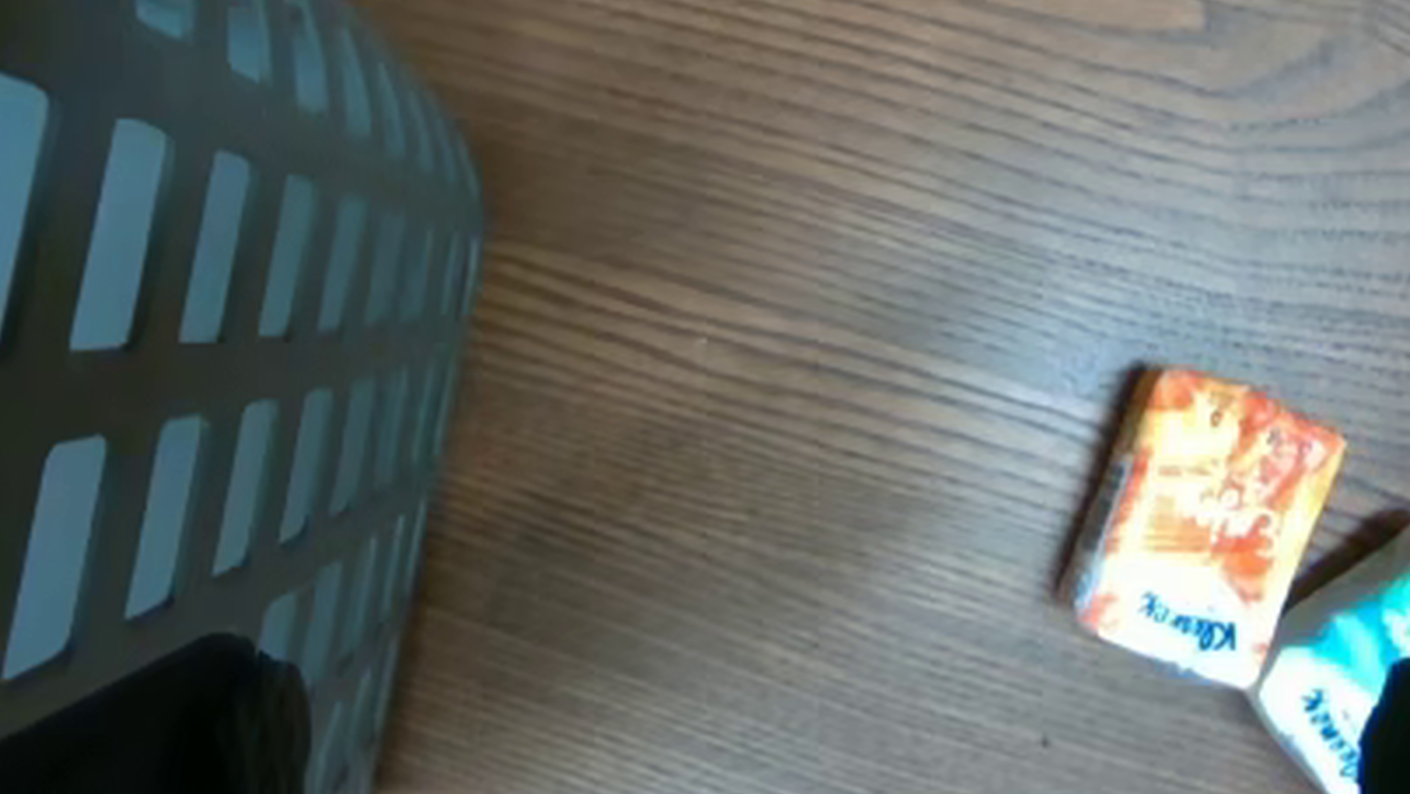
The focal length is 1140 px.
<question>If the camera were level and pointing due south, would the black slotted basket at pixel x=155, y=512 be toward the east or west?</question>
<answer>east</answer>
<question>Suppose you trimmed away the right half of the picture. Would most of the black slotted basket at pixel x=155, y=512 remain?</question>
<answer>yes</answer>
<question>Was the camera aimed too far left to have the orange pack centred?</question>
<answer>yes</answer>
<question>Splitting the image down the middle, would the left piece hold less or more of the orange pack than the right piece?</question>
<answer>less</answer>
